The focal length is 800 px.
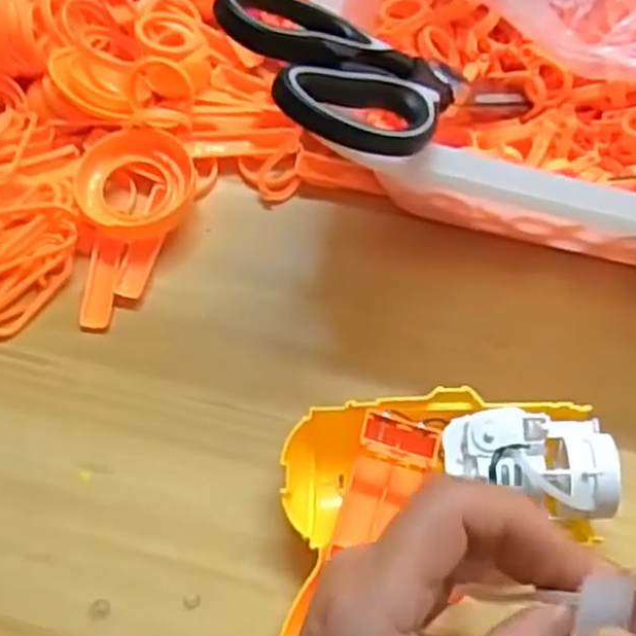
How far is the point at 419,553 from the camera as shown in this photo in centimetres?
22.3

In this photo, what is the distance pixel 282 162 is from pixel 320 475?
0.551 feet

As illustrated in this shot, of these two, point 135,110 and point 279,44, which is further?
point 135,110

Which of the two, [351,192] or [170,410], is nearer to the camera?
[170,410]

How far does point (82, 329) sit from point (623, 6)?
30.4 centimetres

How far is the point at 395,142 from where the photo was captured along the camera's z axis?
11.97 inches

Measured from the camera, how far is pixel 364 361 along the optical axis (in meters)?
0.383

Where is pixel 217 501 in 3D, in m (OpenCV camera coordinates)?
(-0.045, 0.083, 0.362)

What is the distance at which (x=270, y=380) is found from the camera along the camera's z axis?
37.9 centimetres

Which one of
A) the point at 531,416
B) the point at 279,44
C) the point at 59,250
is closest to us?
the point at 279,44

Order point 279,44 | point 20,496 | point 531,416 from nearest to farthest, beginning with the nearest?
1. point 279,44
2. point 531,416
3. point 20,496

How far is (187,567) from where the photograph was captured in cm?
35.1

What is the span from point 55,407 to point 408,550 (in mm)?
221

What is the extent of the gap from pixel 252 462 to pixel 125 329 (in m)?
0.093

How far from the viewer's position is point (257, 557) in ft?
1.150

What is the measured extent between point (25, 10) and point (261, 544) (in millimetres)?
300

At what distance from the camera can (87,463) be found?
0.371 meters

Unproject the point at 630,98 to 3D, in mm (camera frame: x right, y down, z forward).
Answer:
(156, -110, 400)

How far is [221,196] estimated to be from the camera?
0.431 meters

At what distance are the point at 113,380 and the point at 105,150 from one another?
118 mm

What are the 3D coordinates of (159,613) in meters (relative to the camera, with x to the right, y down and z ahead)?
(-0.068, 0.127, 0.343)

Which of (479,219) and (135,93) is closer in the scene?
(479,219)

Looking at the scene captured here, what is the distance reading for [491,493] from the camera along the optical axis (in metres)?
0.230
